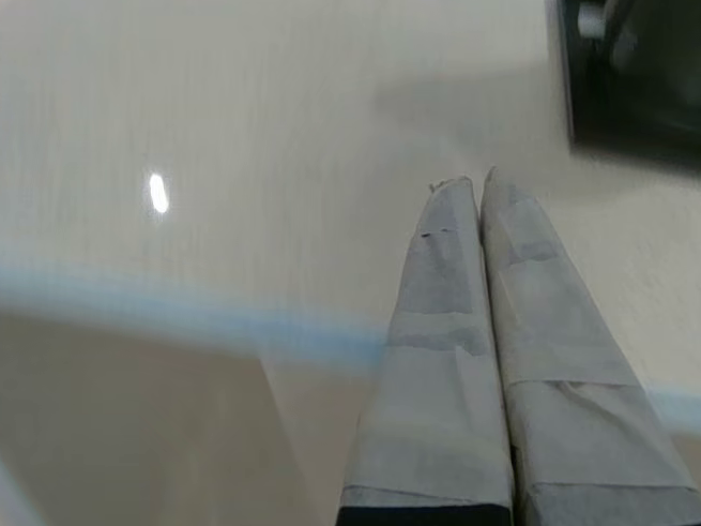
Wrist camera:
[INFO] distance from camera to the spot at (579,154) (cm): 47
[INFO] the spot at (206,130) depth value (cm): 45
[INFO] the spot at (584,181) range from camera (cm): 45
